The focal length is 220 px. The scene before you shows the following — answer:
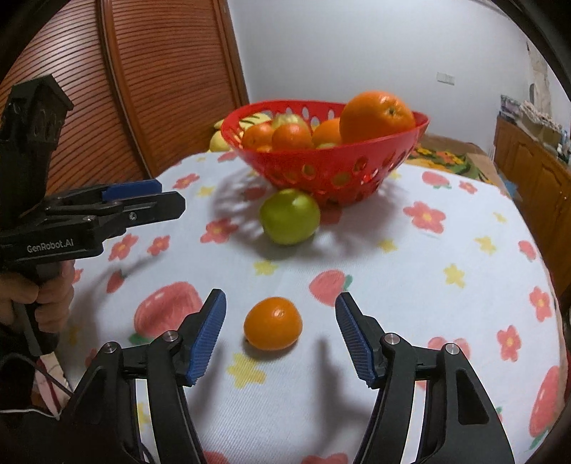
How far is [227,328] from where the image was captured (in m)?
0.155

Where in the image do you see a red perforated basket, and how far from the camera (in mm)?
(332, 156), 149 mm

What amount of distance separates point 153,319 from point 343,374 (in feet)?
0.536

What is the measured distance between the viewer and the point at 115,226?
96mm

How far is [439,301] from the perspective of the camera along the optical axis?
0.137 metres

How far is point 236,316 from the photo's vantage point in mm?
162

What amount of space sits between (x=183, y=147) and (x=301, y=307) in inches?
37.31

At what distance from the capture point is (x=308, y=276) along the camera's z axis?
0.592 feet

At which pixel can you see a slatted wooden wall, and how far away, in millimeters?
(161, 89), 657 millimeters

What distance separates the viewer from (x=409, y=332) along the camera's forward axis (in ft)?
0.415

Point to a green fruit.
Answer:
[290, 216]

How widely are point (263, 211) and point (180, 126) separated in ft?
2.916

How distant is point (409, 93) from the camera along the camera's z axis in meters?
1.355

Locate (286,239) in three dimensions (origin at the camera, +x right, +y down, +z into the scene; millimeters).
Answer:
(6, 3, 189)

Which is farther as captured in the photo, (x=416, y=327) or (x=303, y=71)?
(x=303, y=71)

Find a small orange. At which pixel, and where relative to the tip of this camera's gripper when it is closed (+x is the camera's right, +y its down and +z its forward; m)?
(272,323), offset (-0.005, 0.015, -0.006)

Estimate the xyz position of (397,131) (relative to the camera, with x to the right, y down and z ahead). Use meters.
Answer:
(0.096, -0.085, 0.147)

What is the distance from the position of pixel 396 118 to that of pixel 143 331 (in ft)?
0.929

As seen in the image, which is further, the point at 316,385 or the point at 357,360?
the point at 316,385

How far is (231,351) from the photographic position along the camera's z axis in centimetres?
14.0
